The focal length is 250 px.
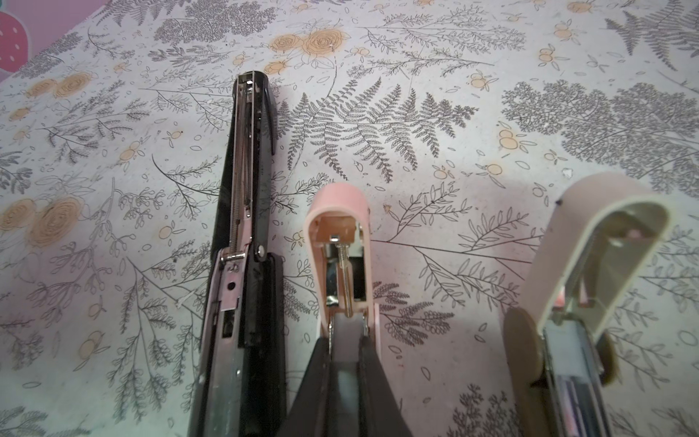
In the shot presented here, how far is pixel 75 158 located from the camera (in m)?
0.213

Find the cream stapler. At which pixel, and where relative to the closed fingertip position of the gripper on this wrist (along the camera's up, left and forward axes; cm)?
(590,227), offset (4.6, -7.2, -2.3)

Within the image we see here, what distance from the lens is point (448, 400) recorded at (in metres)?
0.108

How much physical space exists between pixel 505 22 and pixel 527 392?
0.907 feet

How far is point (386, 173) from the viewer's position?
16.7 centimetres

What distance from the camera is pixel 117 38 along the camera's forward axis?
0.308 metres

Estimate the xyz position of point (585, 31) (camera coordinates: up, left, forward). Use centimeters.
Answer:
(14.3, -20.5, 20.8)

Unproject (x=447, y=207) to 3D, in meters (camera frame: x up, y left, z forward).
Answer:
(0.003, -0.063, 0.150)

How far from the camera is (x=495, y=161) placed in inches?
6.32

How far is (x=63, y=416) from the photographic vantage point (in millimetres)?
124

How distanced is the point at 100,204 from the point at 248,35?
0.700 ft

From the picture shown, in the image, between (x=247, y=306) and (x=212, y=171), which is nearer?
(x=247, y=306)

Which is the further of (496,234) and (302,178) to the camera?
(302,178)

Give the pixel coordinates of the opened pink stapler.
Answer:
(339, 200)

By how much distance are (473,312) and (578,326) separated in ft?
0.129

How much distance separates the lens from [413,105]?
193 millimetres

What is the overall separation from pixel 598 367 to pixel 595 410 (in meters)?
0.013

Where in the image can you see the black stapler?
(246, 151)

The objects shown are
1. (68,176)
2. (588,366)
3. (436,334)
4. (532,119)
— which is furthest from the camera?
(68,176)

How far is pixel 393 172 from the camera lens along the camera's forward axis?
167mm
